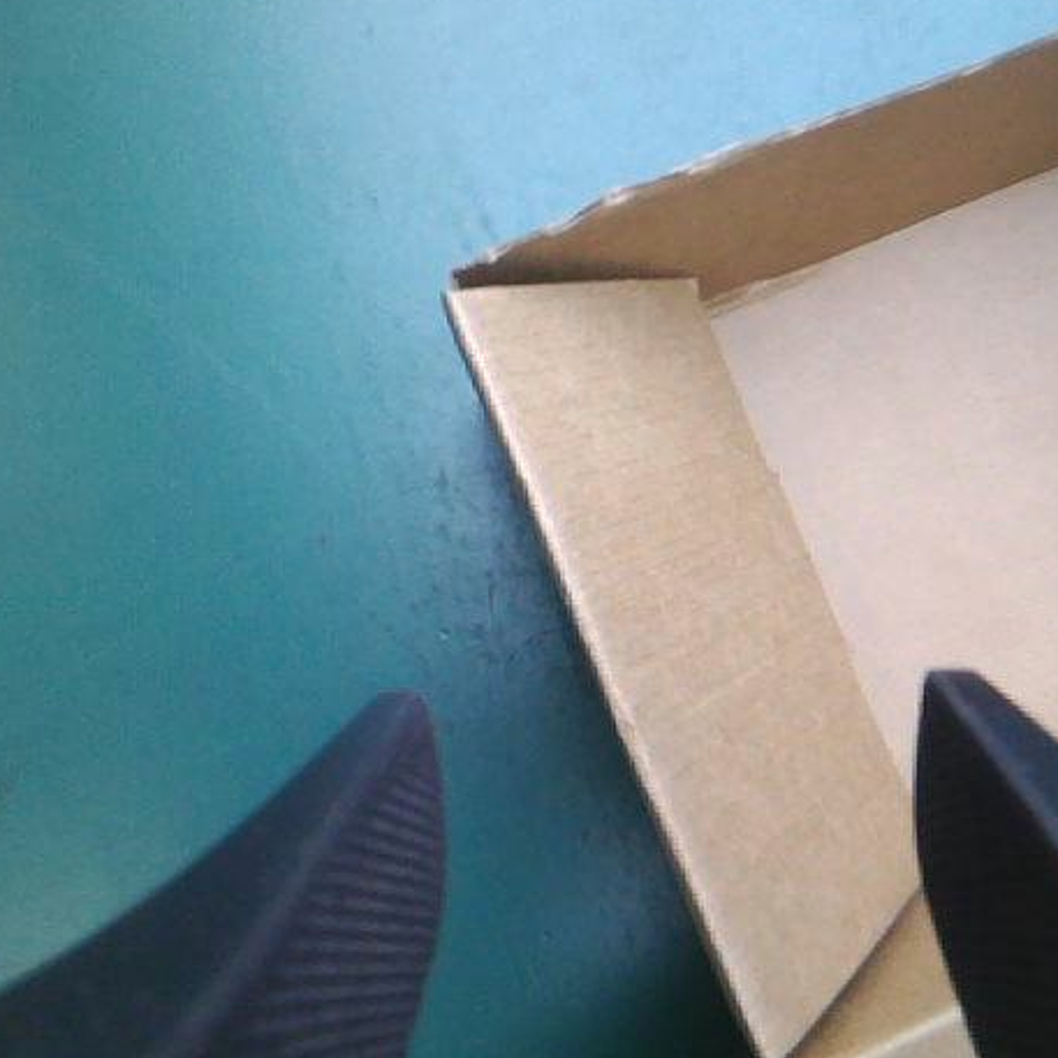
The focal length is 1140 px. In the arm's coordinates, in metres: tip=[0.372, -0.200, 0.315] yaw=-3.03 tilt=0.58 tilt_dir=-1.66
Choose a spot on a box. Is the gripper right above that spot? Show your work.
Box: pixel (1005, 371)
Spot straight below the gripper: (573, 727)
Error right in the image ≈ 0.142 m
Error up in the image ≈ 0.111 m
Image right, in the arm's axes = (cos(yaw), sin(yaw)) = (cos(-3.03), sin(-3.03)) = (-0.994, -0.111)
Image up, in the arm's axes = (-sin(yaw), cos(yaw)) = (0.111, -0.994)
Move = error right × image right + error up × image up = 0.142 × (-0.994, -0.111) + 0.111 × (0.111, -0.994) = (-0.129, -0.126) m
Goal = tip + move = (0.372, -0.200) + (-0.129, -0.126) = (0.243, -0.326) m
Length of the move = √((-0.129)² + (-0.126)²) = 0.180 m
Lined up (within 0.02 m)? 0.180 ≥ 0.02, so no
